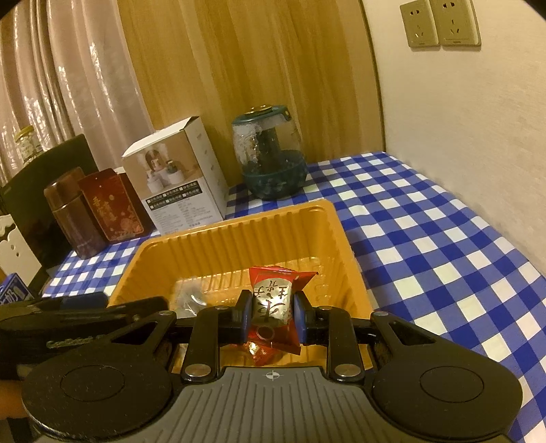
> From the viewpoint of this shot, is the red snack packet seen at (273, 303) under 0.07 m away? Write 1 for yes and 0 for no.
0
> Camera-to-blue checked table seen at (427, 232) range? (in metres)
0.302
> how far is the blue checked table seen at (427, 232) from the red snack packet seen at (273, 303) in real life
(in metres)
0.269
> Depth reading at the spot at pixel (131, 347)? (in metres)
0.058
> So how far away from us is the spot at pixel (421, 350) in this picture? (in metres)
0.057
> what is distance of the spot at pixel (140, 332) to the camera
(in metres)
0.073
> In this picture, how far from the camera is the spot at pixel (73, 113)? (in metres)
1.019
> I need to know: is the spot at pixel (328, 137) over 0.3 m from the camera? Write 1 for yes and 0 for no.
1
